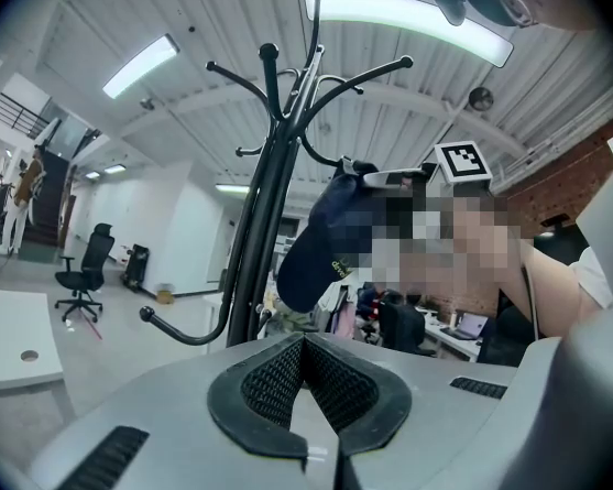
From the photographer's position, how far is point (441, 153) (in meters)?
0.171

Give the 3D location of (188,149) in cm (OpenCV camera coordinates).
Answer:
(-221.5, -185.8, 251.9)

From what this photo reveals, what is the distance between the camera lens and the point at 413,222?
210 millimetres

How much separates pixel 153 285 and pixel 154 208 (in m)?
1.594

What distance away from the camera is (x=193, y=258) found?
126.30 inches

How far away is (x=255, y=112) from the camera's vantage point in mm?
1746

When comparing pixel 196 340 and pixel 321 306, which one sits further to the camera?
pixel 321 306

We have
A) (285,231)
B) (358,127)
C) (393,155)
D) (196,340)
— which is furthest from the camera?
(285,231)

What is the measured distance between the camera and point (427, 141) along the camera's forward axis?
1637mm

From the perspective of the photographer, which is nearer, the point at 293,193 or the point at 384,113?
the point at 384,113

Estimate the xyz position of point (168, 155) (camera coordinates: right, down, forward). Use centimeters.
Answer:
(-288.6, -193.8, 267.2)

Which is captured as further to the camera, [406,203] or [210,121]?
[210,121]

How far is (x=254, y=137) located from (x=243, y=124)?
0.266 m

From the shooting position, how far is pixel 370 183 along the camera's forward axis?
252 millimetres

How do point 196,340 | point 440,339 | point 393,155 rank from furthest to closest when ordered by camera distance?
point 393,155 > point 440,339 > point 196,340

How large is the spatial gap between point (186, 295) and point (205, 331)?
8.515 feet

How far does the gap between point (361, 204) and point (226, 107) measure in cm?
245.8

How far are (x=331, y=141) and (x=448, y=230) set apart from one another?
2.389 m

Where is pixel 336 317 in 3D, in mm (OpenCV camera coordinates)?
(300, 721, 1556)

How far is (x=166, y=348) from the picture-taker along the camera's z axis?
130.6 centimetres

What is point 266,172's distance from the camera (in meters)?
0.219

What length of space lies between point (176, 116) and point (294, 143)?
273.0 cm

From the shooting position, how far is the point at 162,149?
243.4 cm
